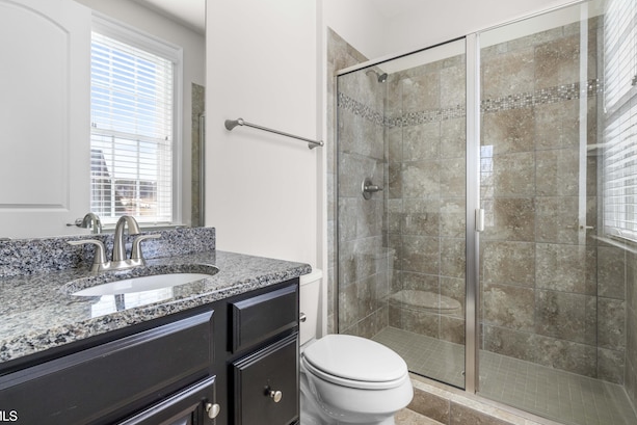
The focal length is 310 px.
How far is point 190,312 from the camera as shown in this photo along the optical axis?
610mm

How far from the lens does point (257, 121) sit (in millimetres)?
1504

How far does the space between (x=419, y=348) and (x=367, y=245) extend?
0.76 m

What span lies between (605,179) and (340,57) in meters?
1.65

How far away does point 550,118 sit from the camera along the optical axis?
1878mm

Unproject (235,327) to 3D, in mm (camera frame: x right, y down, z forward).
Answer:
(-185, 256, 684)

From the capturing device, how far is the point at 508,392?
64.1 inches

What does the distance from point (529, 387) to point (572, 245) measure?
836 millimetres

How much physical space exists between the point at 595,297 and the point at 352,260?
1.37 m

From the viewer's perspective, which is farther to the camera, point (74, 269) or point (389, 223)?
point (389, 223)

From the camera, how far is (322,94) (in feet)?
6.34

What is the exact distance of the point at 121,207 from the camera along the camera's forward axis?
3.29ft

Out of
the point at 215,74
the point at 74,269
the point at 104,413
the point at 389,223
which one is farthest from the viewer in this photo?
the point at 389,223

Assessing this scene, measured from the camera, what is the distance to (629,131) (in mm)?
1406

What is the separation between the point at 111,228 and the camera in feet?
3.17

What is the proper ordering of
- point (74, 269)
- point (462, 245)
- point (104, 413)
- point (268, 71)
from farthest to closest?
1. point (462, 245)
2. point (268, 71)
3. point (74, 269)
4. point (104, 413)

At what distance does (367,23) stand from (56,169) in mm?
2256

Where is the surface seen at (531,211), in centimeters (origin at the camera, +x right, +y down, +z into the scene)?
(134, -1, 196)

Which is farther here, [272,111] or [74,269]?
[272,111]

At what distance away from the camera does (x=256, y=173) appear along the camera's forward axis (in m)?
1.50

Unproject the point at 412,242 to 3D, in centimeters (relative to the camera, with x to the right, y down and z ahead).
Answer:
(68, 22, 227)

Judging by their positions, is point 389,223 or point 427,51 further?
point 389,223

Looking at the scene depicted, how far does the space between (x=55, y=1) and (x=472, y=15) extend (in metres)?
2.41
